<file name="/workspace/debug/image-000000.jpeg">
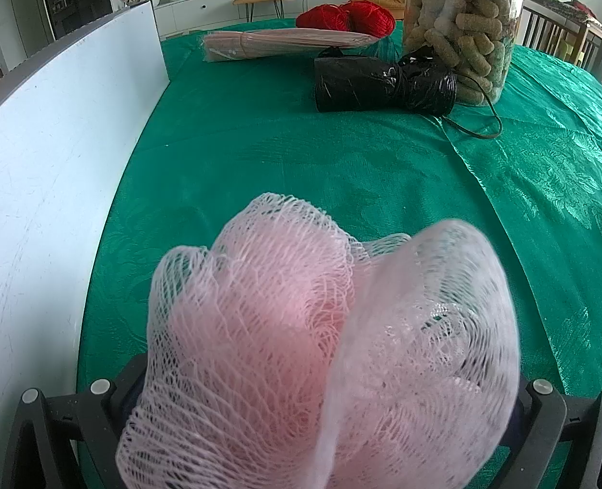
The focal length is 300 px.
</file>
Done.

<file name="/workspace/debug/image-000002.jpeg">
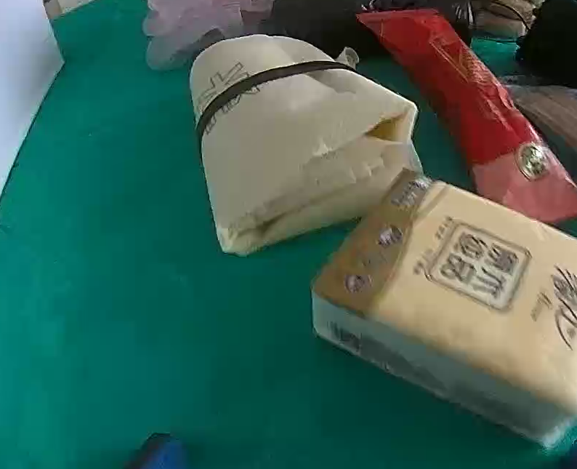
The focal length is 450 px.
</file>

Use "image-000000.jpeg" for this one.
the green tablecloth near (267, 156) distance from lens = 178 millimeters.
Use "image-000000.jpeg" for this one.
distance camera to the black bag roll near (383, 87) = 184 millimeters.
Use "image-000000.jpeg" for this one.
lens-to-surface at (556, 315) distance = 105 millimeters.
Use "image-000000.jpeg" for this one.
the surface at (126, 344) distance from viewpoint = 115 millimeters.
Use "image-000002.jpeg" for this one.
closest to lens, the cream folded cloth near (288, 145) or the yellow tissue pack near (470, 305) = The yellow tissue pack.
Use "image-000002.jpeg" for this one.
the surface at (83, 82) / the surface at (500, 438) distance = 316 millimeters.
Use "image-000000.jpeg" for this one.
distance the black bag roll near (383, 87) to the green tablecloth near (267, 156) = 97 millimeters.
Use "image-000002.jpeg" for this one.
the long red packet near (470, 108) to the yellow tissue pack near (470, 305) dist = 85 millimeters.
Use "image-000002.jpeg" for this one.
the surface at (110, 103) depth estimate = 246 millimeters.
